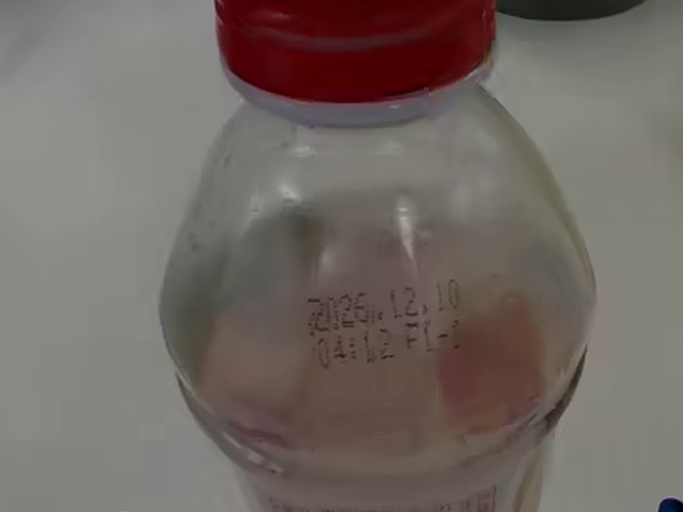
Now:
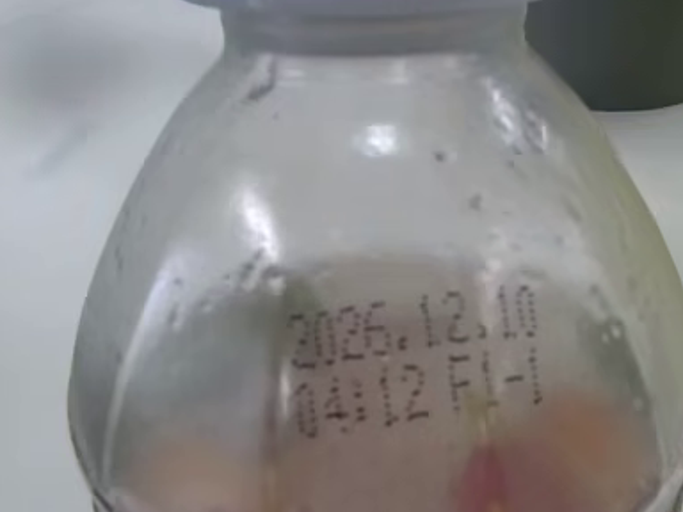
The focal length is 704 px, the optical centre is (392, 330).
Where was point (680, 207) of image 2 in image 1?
[615, 112]
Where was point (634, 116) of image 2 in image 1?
[575, 25]
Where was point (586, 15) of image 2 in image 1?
out of view
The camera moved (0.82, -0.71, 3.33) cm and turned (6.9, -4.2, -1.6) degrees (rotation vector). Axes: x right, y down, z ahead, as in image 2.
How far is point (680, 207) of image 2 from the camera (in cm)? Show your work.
Match in image 1: (615, 112)
Lens distortion: small
Without the rotation = (615, 112) rotated by (-6.9, 4.2, 1.6) degrees = (671, 205)
Parallax in x = 671 - 680 = -9 px, too small to triangulate
Estimated depth ~ 37.1 cm
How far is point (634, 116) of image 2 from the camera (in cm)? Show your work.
Match in image 1: (575, 25)
Lens distortion: small
Without the rotation = (575, 25) rotated by (-6.9, 4.2, 1.6) degrees = (629, 121)
Parallax in x = 629 - 634 = -5 px, too small to triangulate
Estimated depth ~ 45.6 cm
